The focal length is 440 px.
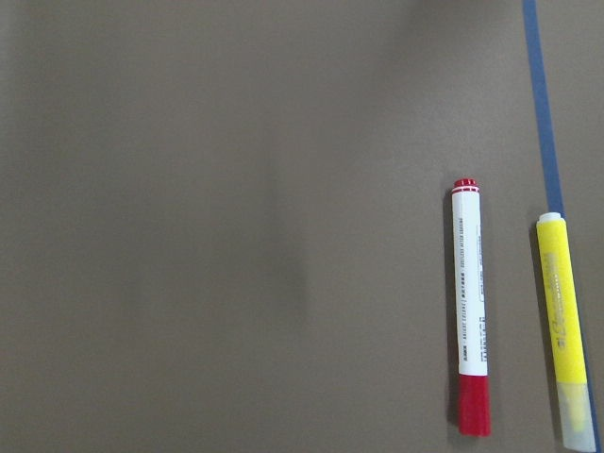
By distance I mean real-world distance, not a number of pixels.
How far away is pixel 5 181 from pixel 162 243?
103 mm

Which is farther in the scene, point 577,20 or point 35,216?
point 577,20

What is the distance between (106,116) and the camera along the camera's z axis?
0.903 feet

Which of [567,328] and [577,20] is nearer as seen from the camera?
[567,328]

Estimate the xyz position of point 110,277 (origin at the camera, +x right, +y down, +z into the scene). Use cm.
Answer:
(-11.1, 2.9, 25.5)

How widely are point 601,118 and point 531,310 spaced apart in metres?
0.141

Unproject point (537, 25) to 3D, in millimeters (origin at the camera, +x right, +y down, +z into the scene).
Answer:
(164, -142, 303)

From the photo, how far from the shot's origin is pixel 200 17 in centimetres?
29.3

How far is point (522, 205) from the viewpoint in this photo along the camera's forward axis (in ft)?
0.903

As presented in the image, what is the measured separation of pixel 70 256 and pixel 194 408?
11.4 centimetres

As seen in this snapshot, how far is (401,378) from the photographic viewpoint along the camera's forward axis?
0.822ft

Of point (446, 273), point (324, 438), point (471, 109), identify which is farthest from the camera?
point (471, 109)

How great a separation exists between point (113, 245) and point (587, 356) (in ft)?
0.943

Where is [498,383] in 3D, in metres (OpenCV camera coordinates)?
(0.114, 0.090, 0.252)

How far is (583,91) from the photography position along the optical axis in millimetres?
294

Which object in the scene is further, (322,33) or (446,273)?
(322,33)

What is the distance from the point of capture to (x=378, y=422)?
0.245 metres

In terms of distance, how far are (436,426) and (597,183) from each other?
0.184 meters

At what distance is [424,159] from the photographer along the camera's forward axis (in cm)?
27.9

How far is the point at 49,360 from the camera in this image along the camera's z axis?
9.61 inches

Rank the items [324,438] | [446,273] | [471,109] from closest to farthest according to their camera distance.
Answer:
[324,438] < [446,273] < [471,109]

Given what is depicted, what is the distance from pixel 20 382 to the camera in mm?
241

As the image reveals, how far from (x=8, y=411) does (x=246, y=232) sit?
0.162 metres
